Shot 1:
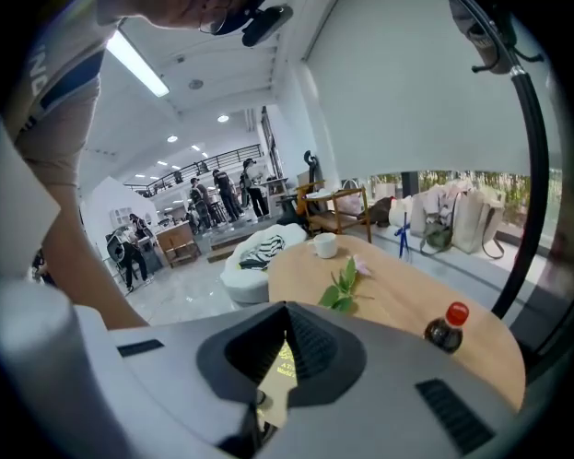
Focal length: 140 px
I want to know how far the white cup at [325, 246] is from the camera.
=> Depth: 2 feet.
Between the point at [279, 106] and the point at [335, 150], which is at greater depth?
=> I'd go with the point at [279, 106].
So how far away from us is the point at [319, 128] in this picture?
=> It's roughly 5 feet from the lens.
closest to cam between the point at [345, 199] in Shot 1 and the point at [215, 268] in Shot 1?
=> Looks like the point at [345, 199] in Shot 1.
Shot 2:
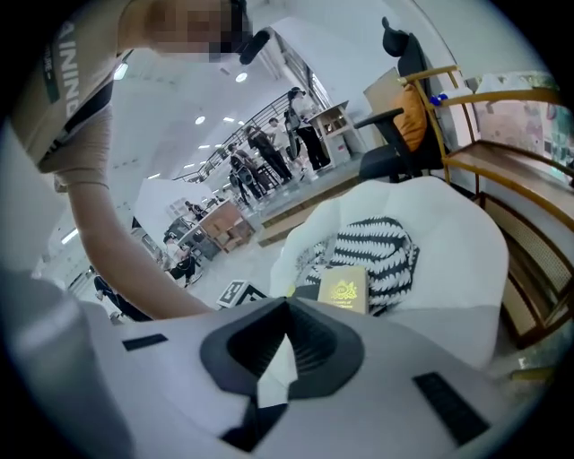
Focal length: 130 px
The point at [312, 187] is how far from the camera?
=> Roughly 6 feet from the viewpoint.
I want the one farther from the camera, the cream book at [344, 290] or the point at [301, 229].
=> The point at [301, 229] is farther.
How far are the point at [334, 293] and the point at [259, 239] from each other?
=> About 5 feet, straight-line.
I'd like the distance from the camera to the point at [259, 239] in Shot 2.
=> I'd estimate 6 feet.
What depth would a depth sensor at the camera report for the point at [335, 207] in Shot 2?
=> Roughly 2 feet from the viewpoint.
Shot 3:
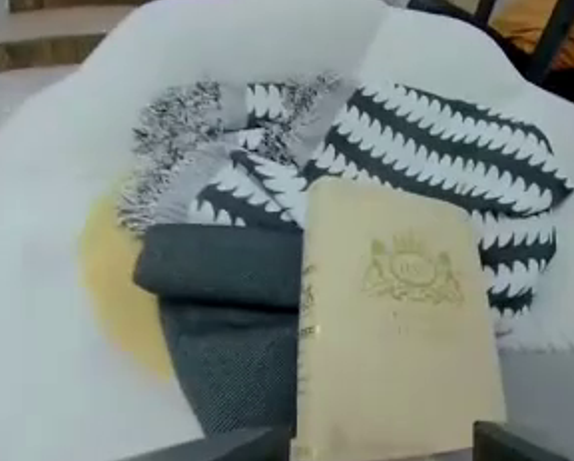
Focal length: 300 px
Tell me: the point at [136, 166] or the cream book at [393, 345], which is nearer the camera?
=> Should be the cream book at [393, 345].
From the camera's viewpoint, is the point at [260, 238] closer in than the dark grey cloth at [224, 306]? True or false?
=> false
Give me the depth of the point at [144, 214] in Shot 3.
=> 1 foot or so.
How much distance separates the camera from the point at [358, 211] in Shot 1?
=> Estimated at 4 feet.
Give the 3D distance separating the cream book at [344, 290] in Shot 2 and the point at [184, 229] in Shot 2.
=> 14 feet or so.
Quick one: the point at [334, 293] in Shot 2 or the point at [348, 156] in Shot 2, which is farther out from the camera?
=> The point at [348, 156] in Shot 2.
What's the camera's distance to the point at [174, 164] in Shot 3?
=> 1 foot from the camera.
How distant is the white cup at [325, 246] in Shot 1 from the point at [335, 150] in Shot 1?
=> It comes to 5 feet.
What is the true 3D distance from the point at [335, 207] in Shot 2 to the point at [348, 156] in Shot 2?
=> 6 feet or so.
